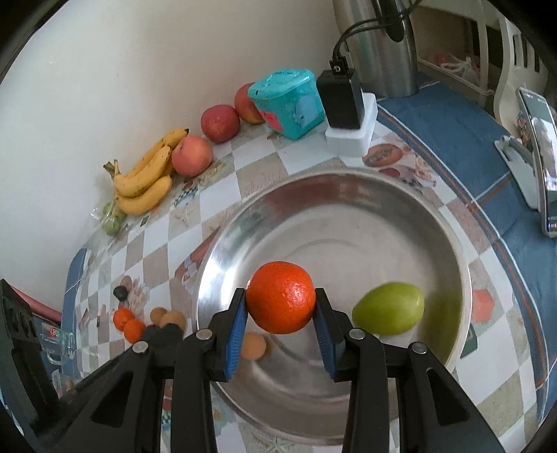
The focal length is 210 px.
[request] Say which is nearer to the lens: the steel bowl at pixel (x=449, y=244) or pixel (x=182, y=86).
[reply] The steel bowl at pixel (x=449, y=244).
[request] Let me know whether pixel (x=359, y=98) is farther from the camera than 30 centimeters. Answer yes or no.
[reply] No
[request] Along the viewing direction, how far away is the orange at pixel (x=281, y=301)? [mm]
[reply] Roughly 98 millimeters from the viewpoint.
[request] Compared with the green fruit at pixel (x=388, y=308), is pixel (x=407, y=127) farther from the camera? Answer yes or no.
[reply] Yes
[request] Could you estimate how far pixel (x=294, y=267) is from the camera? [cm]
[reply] Close to 10.9 centimeters.
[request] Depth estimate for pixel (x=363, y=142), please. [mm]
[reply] That's 211 millimeters.
